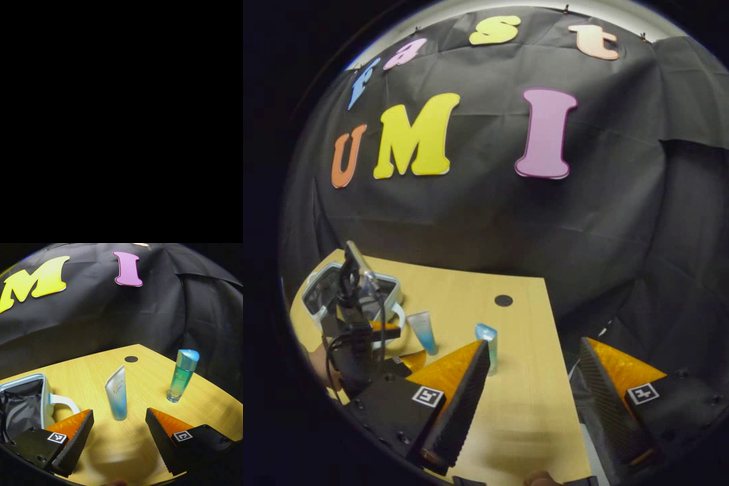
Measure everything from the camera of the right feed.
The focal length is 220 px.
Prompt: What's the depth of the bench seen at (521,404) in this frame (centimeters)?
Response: 31.7 cm

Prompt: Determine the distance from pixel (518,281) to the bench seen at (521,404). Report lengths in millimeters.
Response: 507 mm

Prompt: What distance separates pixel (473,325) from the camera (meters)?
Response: 0.555 m

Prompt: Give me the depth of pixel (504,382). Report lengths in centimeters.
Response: 37.6 cm

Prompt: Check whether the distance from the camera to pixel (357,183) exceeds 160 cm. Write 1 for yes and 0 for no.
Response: 0

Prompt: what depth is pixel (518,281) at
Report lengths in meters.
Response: 0.778 m

